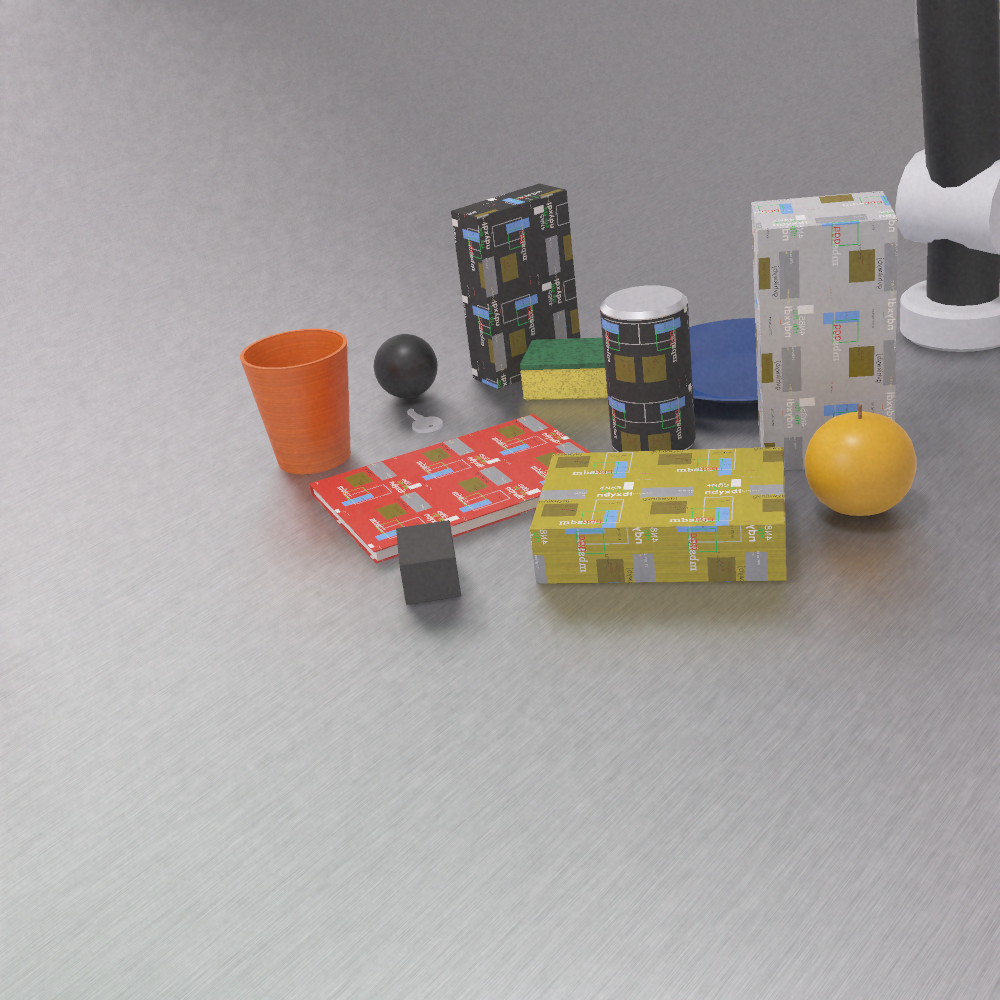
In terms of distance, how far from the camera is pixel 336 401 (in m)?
1.122

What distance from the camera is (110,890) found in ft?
2.371

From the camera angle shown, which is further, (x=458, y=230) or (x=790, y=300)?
(x=458, y=230)

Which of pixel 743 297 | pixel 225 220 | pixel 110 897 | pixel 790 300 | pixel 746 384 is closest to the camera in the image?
pixel 110 897

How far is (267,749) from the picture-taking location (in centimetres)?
81.5

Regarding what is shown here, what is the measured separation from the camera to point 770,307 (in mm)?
993

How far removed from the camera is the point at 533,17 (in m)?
3.130

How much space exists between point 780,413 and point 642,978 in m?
0.506

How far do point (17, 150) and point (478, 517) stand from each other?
177.5 cm

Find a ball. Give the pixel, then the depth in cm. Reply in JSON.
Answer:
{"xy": [405, 366], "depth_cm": 122.4}

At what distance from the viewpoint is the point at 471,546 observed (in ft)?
3.291

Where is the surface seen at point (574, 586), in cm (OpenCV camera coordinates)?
(4.9, 5.7, 93.8)

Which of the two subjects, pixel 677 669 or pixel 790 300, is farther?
pixel 790 300

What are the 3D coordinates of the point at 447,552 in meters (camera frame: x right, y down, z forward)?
(-0.035, 0.035, 0.934)

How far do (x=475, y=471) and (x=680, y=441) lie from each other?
0.523 feet

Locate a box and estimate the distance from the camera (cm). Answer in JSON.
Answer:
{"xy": [823, 313], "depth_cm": 99.2}

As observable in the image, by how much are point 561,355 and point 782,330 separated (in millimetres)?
261

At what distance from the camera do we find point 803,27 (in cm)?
264.7

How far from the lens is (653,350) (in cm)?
104.6
